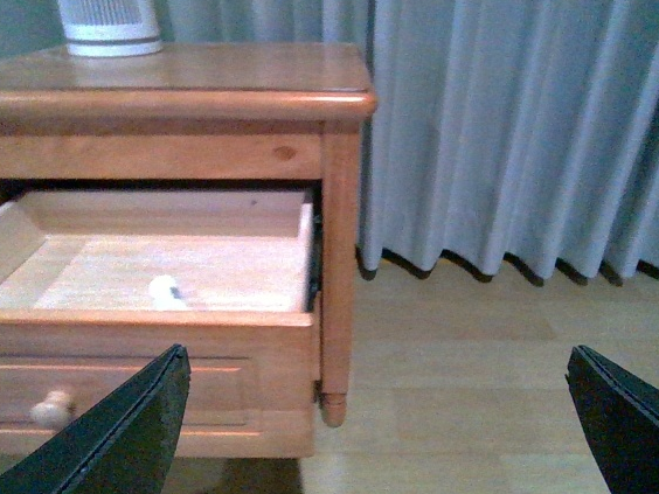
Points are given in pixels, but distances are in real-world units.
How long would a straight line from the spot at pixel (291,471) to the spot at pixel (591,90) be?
roughly 82.6 centimeters
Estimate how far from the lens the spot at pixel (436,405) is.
I'd say 76.5 centimeters.
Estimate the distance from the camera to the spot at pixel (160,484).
Around 8.8 centimeters.
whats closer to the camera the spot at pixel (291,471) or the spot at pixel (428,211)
Looks like the spot at pixel (291,471).
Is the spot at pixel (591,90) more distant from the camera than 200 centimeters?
No
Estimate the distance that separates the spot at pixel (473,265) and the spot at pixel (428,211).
Somewhere around 22.2 centimeters.
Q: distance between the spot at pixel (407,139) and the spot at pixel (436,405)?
About 50.9 centimeters.
